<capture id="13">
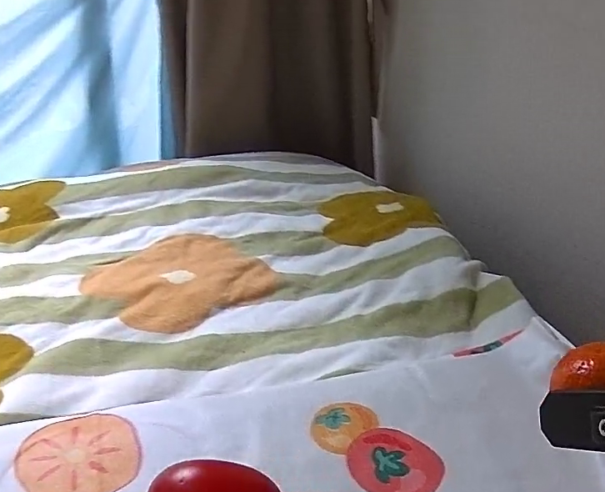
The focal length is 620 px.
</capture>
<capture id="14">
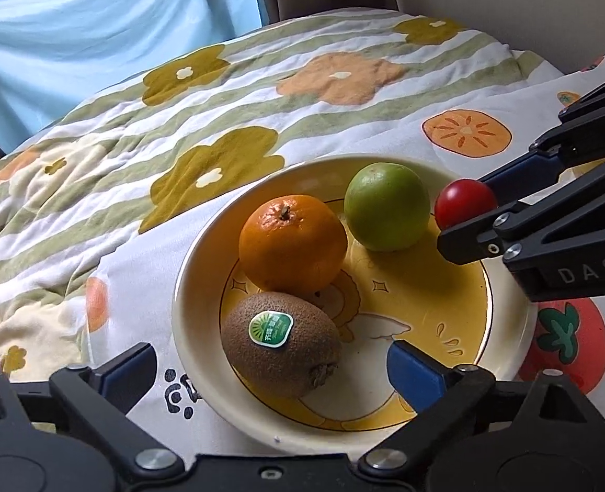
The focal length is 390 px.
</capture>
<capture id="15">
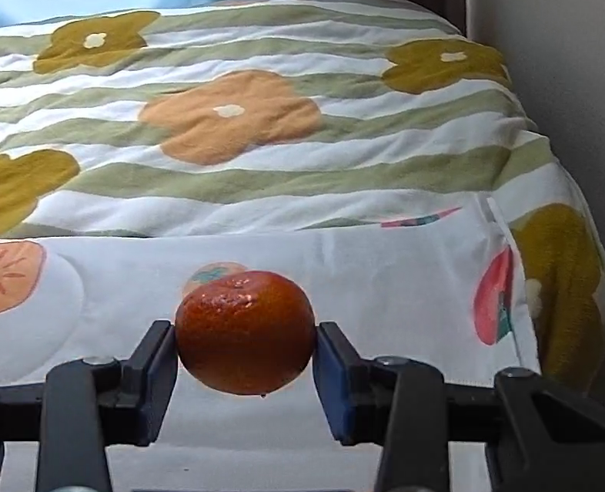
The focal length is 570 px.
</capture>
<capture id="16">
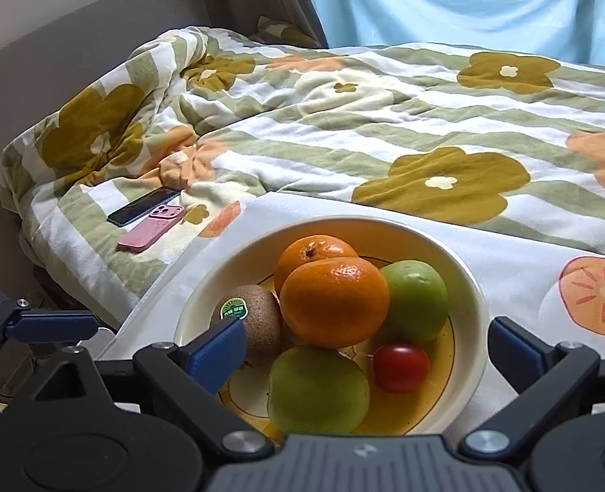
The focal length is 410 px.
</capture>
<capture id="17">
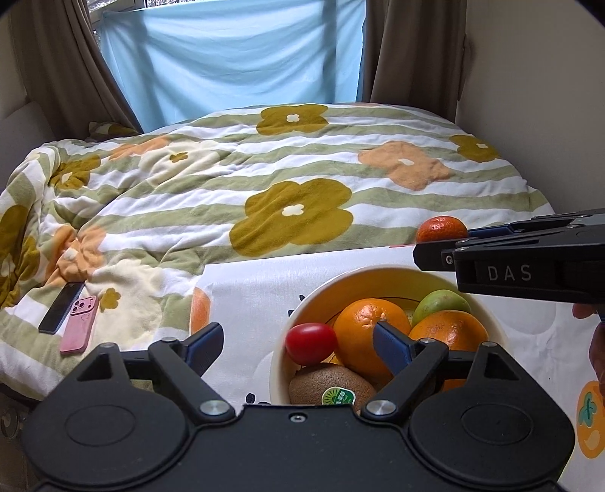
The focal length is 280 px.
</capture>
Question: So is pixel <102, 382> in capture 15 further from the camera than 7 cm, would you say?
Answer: yes

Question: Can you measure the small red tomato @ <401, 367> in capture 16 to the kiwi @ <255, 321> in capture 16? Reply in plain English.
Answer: Looks like 9 cm.

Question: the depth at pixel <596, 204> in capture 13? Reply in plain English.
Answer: Pixel <596, 204> in capture 13 sits about 94 cm away.

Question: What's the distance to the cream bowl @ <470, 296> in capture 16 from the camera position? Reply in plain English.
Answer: Estimated at 24 cm.

